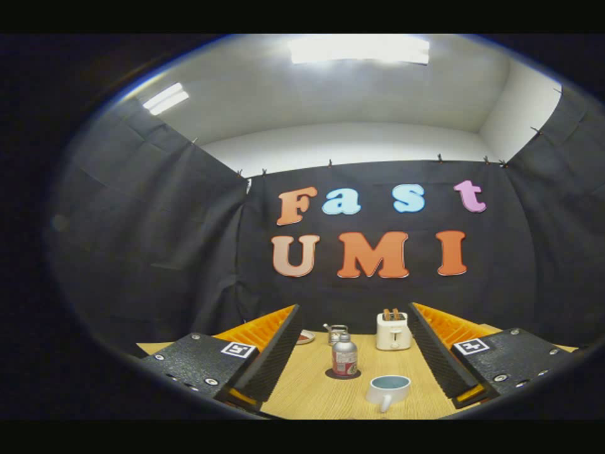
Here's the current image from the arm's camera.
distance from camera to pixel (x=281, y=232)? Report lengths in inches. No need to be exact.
around 50 inches
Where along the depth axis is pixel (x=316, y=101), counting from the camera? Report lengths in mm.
around 1625 millimeters
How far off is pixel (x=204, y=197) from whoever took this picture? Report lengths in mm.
around 1204 millimeters
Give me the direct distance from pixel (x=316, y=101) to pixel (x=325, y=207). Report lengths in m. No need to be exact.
around 1.30 meters
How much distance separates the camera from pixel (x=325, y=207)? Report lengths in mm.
around 1206 millimeters
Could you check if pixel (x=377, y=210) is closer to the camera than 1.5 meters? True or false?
true
